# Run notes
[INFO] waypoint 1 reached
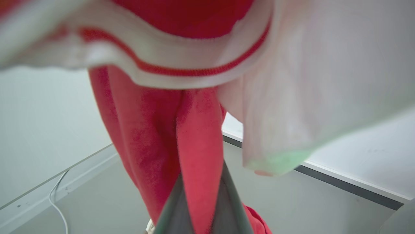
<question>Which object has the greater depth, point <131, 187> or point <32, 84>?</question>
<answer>In this photo, of point <131, 187> and point <32, 84>, the more distant one is point <131, 187>.</answer>
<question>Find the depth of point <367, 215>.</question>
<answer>The distance between the lens and point <367, 215> is 19.2 in.</answer>
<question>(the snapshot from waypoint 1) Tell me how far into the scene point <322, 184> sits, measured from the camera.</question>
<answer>The distance from the camera to point <322, 184> is 23.8 in.</answer>
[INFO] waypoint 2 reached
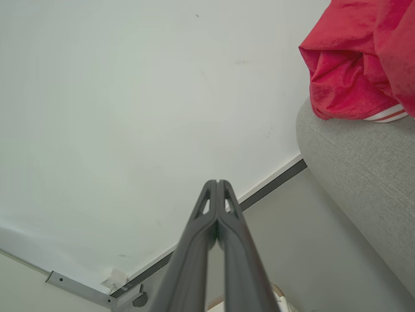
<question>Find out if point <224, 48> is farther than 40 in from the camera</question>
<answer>No.</answer>
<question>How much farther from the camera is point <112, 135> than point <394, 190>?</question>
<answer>The camera's distance to point <112, 135> is greater than its distance to point <394, 190> by 19.2 in.</answer>
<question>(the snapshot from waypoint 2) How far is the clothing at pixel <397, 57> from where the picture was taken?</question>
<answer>The clothing at pixel <397, 57> appears at a camera distance of 6.6 in.</answer>
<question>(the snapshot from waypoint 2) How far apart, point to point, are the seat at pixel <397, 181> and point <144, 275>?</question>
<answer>The direct distance between the seat at pixel <397, 181> and point <144, 275> works out to 42.5 in.</answer>
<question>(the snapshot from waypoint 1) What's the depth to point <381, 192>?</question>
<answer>The camera's distance to point <381, 192> comes out to 20.6 in.</answer>
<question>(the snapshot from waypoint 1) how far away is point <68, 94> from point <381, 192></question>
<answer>The segment joining point <381, 192> and point <68, 94> has a length of 45.7 in.</answer>
